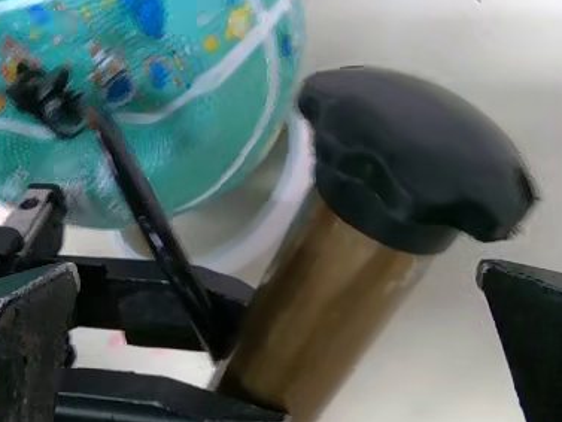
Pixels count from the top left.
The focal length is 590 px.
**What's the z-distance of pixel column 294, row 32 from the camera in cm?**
22.3 cm

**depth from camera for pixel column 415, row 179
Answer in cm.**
10.2 cm

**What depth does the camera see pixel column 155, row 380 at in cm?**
13.2 cm

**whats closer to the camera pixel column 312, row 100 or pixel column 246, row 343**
pixel column 312, row 100

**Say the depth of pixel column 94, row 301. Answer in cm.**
16.0 cm

